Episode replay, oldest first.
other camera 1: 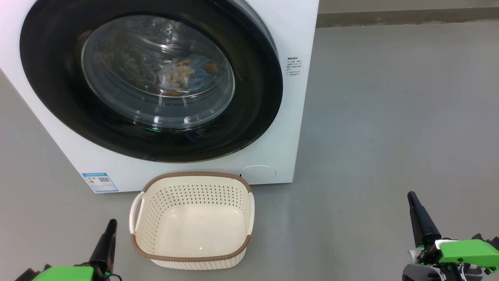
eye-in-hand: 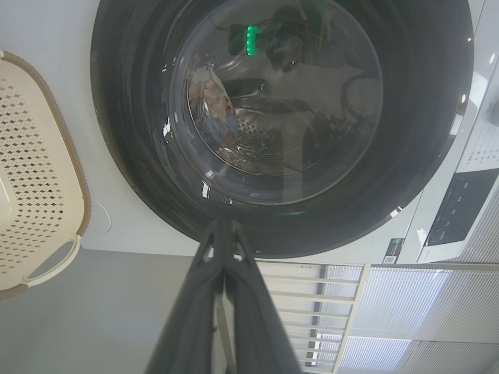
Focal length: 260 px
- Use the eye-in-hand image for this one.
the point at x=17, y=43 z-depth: 0.325 m
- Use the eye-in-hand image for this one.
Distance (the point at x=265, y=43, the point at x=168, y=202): 0.271 m
